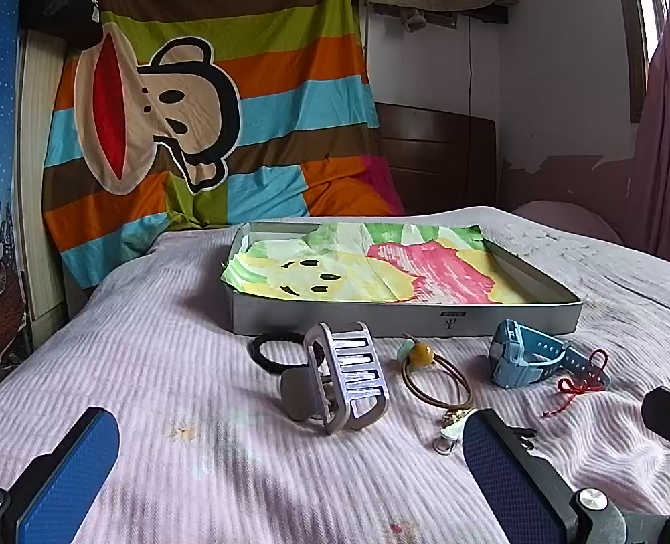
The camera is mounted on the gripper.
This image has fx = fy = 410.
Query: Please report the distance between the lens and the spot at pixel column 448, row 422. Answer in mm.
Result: It's about 247 mm away.
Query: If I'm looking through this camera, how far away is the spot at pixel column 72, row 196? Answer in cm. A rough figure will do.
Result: It's about 118 cm away.
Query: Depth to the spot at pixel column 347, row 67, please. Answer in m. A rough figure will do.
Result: Its depth is about 1.60 m.
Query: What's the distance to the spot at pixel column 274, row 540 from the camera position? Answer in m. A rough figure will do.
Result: Estimated at 0.14 m.
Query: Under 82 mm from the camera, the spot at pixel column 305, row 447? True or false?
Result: False
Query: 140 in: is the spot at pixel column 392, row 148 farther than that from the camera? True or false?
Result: False
